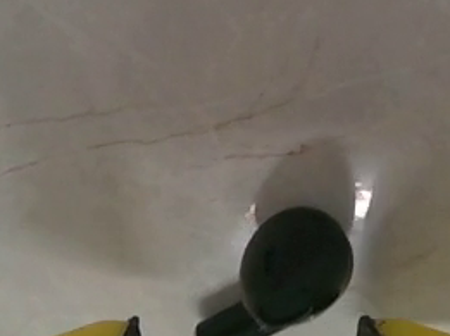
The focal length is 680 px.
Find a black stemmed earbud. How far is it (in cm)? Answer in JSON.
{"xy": [288, 269], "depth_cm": 8.6}
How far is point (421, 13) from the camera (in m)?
0.078
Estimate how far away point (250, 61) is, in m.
0.084
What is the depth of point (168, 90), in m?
0.088
